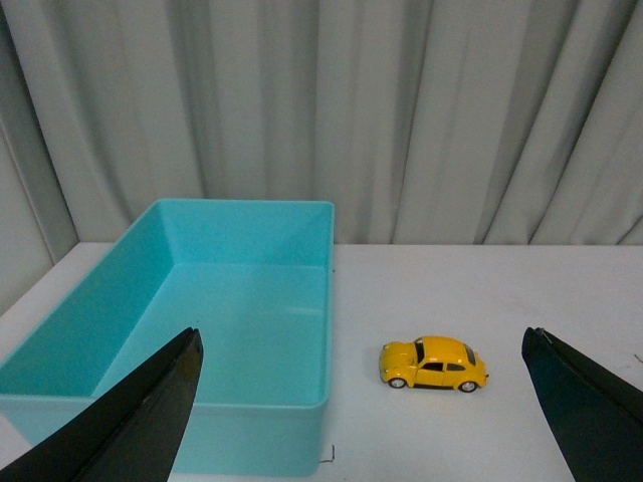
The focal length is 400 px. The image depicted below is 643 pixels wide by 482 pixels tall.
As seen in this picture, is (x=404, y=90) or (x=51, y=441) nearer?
(x=51, y=441)

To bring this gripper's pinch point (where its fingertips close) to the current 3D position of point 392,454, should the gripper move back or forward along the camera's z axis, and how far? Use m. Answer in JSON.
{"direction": "forward", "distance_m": 0.239}

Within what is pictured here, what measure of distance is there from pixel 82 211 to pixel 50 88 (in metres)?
0.184

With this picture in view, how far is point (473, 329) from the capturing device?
1.577 ft

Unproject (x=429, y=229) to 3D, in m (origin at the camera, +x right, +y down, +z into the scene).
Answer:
(0.170, -0.027, 0.628)

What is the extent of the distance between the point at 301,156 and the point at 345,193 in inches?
3.31

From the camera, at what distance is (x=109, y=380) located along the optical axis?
0.400m

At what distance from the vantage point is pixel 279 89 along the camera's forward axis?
1.676ft

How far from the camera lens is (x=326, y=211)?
533 millimetres

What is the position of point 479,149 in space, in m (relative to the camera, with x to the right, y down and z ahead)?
(0.215, -0.132, 0.541)

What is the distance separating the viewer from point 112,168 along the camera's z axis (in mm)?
574

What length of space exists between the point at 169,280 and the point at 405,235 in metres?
0.359

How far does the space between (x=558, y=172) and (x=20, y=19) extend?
71.8cm

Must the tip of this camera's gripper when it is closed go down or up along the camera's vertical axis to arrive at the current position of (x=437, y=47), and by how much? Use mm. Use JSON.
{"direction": "up", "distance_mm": 255}

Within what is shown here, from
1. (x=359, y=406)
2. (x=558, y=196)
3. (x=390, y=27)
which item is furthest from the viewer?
(x=558, y=196)

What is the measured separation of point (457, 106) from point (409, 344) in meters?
0.304

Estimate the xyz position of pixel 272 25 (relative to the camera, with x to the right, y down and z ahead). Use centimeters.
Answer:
(-5.7, -26.0, 46.7)

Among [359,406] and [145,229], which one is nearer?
[359,406]

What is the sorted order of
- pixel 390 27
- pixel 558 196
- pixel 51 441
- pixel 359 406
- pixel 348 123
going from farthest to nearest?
pixel 558 196 > pixel 348 123 > pixel 390 27 > pixel 359 406 > pixel 51 441

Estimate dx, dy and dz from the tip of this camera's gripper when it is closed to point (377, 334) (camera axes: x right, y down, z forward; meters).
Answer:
(0.057, 0.082, 0.368)

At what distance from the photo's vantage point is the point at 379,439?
0.353 m

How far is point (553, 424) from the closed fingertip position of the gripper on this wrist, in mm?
49

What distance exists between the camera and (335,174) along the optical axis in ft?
1.872

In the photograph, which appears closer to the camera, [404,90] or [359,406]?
[359,406]

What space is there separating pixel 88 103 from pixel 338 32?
0.334 metres

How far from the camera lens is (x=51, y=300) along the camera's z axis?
51.7cm

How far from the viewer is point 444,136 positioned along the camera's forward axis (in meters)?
0.528
